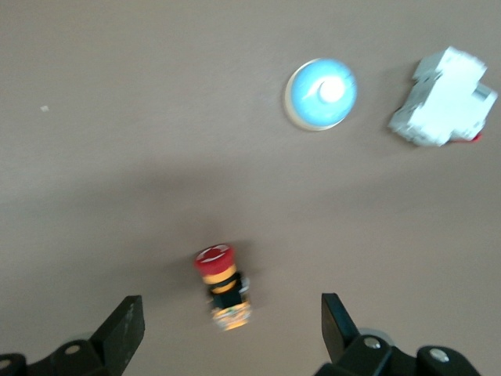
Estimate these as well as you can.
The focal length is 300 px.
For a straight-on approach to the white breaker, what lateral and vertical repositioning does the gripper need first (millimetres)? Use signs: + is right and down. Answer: (+184, -129)
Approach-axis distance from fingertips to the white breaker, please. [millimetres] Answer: 122
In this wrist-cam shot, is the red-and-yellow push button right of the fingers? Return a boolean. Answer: False
